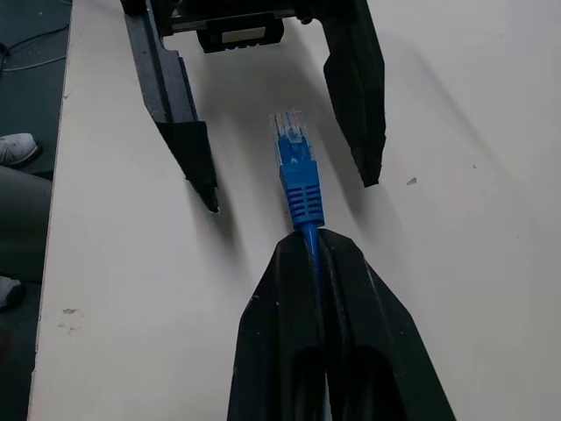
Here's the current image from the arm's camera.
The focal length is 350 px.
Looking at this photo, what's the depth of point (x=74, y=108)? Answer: ~17.0 centimeters
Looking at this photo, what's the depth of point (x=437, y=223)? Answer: ~15.0 centimeters
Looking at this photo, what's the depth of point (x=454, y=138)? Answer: ~17.0 centimeters
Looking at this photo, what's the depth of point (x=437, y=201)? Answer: ~15.4 centimeters
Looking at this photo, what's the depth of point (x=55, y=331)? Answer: ~12.5 centimeters
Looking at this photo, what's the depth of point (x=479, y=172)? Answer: ~16.2 centimeters
